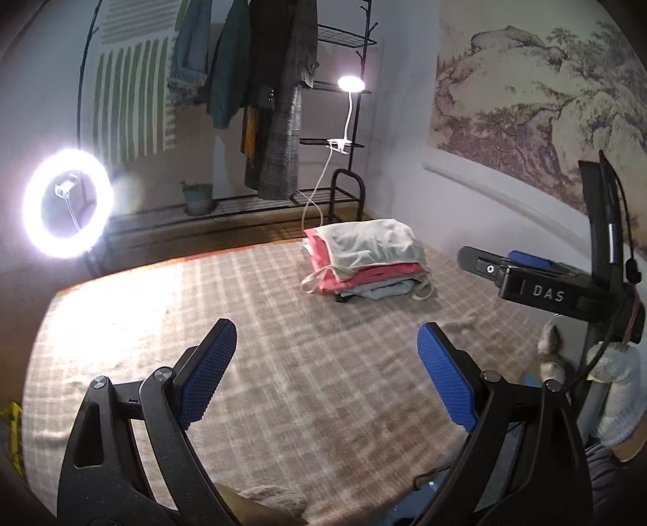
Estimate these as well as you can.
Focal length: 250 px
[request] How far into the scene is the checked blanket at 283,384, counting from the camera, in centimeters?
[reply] It's about 32.2 cm away.
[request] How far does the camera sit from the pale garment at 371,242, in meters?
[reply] I'd say 0.553 m.
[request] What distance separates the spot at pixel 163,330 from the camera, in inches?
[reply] 14.6 in or so.
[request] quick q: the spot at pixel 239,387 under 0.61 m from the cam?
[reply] Yes.
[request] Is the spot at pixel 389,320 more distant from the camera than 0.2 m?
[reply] Yes.
